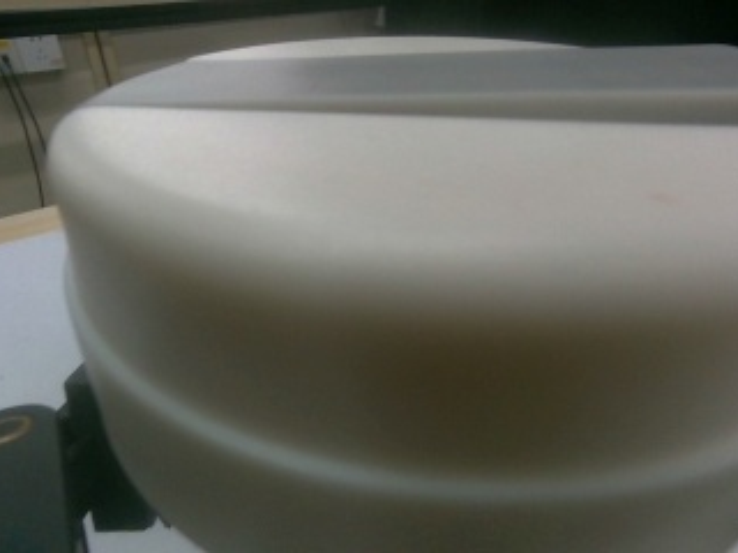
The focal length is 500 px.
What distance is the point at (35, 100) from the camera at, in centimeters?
117.4 centimeters.
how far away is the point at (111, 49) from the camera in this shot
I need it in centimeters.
124.1 centimeters.
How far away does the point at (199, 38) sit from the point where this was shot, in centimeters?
136.7 centimeters.
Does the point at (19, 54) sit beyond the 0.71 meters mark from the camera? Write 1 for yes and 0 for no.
1
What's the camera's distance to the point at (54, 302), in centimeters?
26.1 centimeters.
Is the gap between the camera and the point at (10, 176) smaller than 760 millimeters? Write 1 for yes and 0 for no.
0
